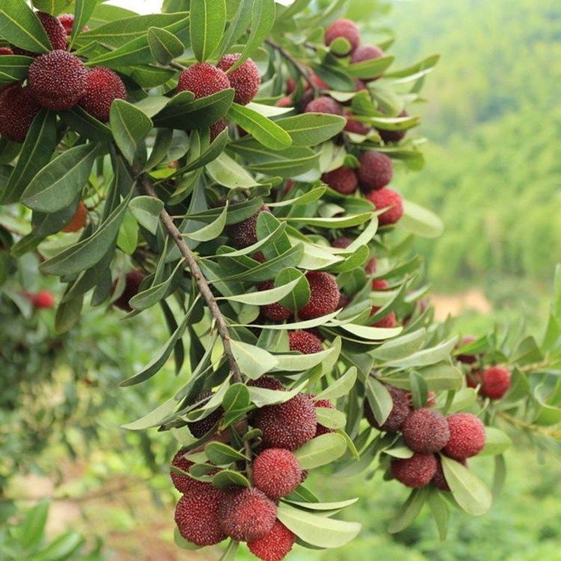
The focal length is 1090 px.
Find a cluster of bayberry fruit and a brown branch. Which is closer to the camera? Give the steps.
Cluster of bayberry fruit: at (428, 439), depth ≈ 53.9 cm
Brown branch: at (198, 280), depth ≈ 46.7 cm
Compare the depths: 46.7 < 53.9
Closer: brown branch
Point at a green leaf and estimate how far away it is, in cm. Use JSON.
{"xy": [88, 247], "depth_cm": 48.4}
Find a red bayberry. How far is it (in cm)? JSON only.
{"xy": [242, 78], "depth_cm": 50.6}
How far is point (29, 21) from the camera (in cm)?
45.5
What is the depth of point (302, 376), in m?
0.446
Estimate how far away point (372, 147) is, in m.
0.634
